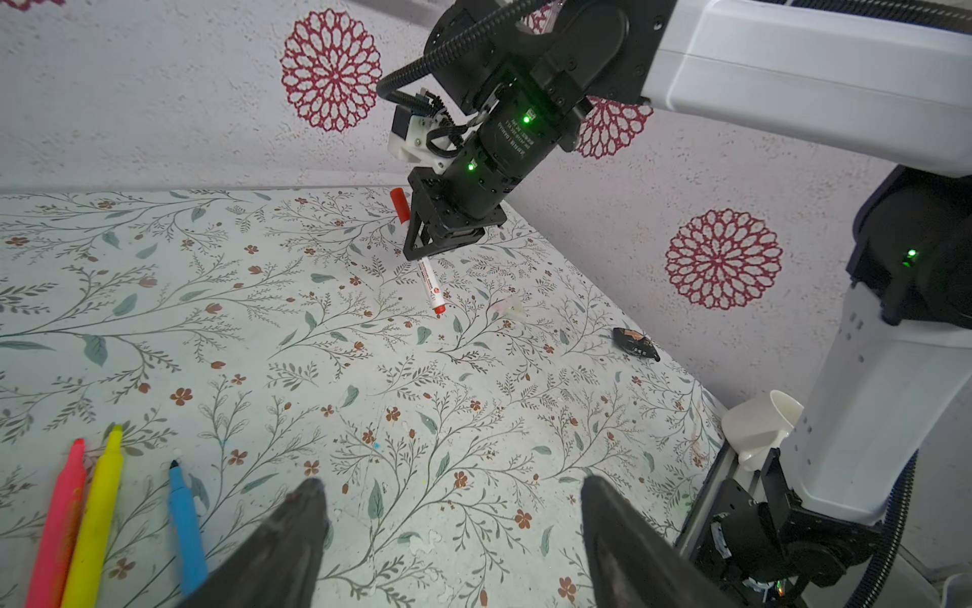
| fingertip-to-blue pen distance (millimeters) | 282 |
